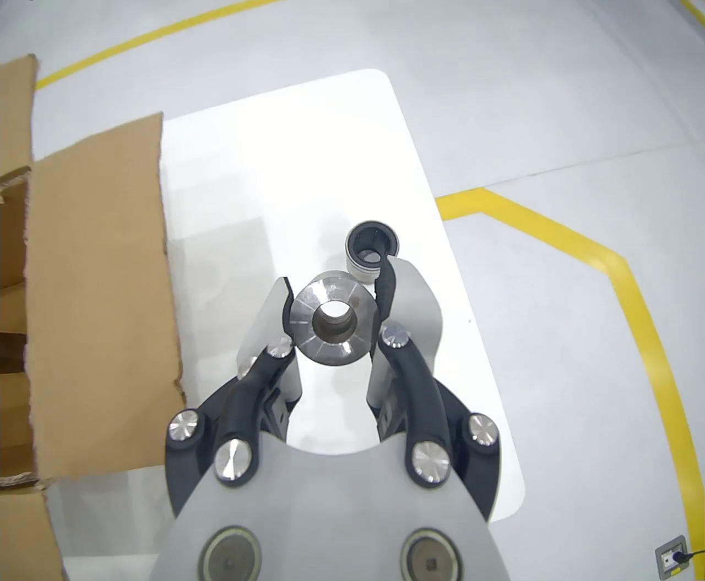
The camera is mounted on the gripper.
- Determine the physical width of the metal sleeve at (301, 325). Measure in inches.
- 1.4 inches
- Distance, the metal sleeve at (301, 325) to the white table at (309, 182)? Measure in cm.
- 28.7 centimetres
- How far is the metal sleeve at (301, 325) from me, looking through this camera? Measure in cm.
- 10.3 centimetres
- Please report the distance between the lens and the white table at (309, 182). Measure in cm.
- 34.7 centimetres
